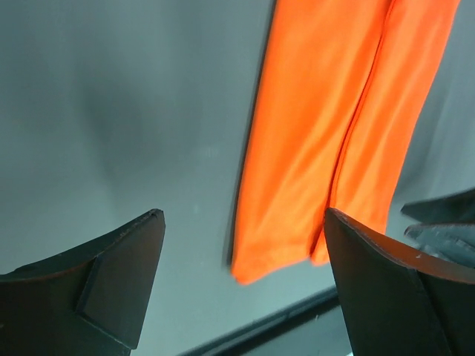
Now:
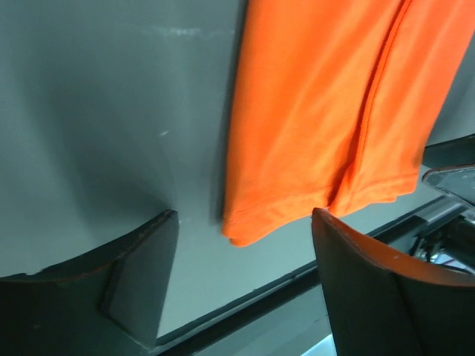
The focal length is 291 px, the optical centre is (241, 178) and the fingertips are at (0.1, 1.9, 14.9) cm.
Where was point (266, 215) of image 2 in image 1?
[263, 260]
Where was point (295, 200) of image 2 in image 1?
[284, 251]
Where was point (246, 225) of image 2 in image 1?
[249, 266]
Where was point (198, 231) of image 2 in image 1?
[211, 273]
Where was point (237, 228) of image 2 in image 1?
[242, 268]
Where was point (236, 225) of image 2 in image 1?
[241, 264]
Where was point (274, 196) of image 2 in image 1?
[270, 245]
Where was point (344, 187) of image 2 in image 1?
[320, 243]
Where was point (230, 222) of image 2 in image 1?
[237, 261]
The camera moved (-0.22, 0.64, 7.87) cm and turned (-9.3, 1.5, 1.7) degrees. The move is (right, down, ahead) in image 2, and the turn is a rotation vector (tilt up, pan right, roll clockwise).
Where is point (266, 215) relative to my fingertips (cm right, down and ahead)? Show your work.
Match in image 1: (263, 260)
Lens distortion: small, but the shift is too small to rely on once the turn is undone
Depth ≈ 17.7 cm
Right of the camera = (x - centre x) * depth / focal length = (266 - 241) * 17.7 / 291 = 1.5 cm
Down from the camera = (y - centre y) * depth / focal length = (215 - 178) * 17.7 / 291 = 2.3 cm
Offset = (right, down, depth) - fingertips = (1.5, 2.3, 17.7) - (0.1, 1.9, 14.9) = (1.4, 0.4, 2.8) cm
If I closed now, would that point be between the fingertips? no
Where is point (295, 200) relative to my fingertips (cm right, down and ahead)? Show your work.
Match in image 1: (284, 251)
Lens distortion: small
With the camera's turn undone = (284, 251) rotated by (9.3, -1.5, -1.7) degrees = (277, 201)
Disparity in x = 277 - 295 = -18 px
Pixels from centre = 277 - 241 = 36 px
Depth = (focal length * move right - pixels from centre * move ahead) / disparity = (291 * (-0.22) - 36 * 7.87) / (-18) = (-64.02 - 283.32) / (-18) = -347.34 / (-18) = 19.3 cm
Right of the camera = (x - centre x) * depth / focal length = (295 - 241) * 19.3 / 291 = 3.6 cm
Down from the camera = (y - centre y) * depth / focal length = (200 - 178) * 19.3 / 291 = 1.5 cm
Offset = (right, down, depth) - fingertips = (3.6, 1.5, 19.3) - (0.1, 1.9, 14.9) = (3.5, -0.4, 4.4) cm
If I closed now, would that point be between the fingertips? no
